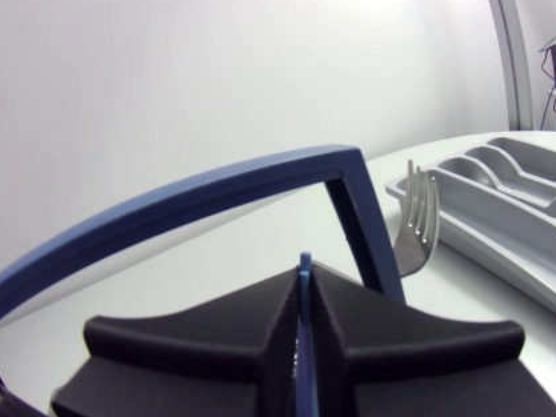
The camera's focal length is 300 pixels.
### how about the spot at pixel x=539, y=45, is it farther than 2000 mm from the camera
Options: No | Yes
No

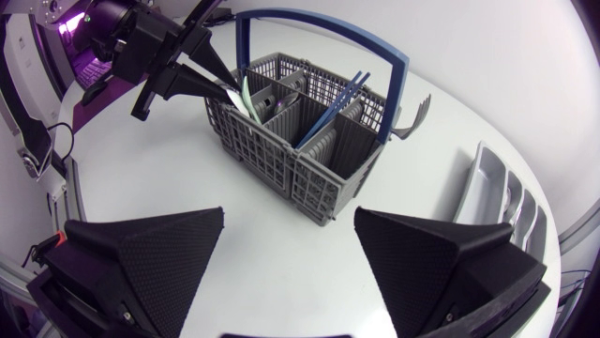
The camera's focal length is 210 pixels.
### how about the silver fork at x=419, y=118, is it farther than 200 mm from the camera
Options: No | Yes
No

